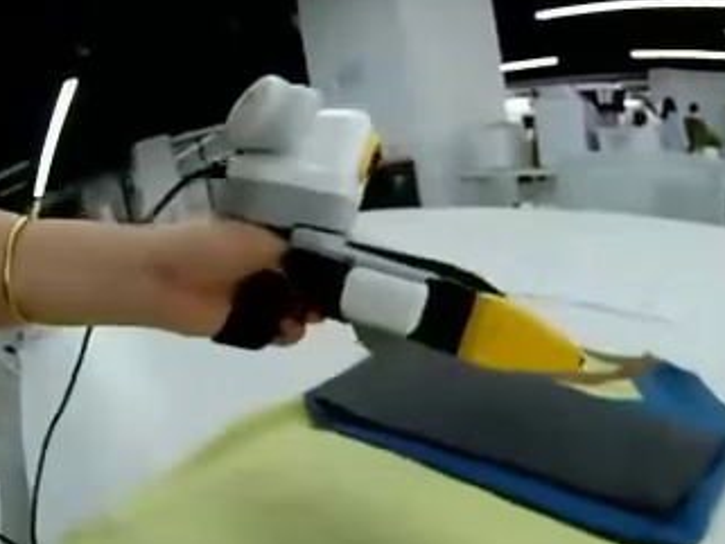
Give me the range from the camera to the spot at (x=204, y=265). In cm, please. Approx. 22.3 cm.
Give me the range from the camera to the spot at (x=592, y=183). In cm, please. Approx. 116.0 cm.
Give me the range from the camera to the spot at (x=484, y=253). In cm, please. Approx. 78.0 cm.
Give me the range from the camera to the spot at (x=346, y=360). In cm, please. Approx. 48.5 cm.
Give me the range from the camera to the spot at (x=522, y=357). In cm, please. Approx. 21.4 cm.
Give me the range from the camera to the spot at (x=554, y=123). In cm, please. Approx. 248.5 cm.
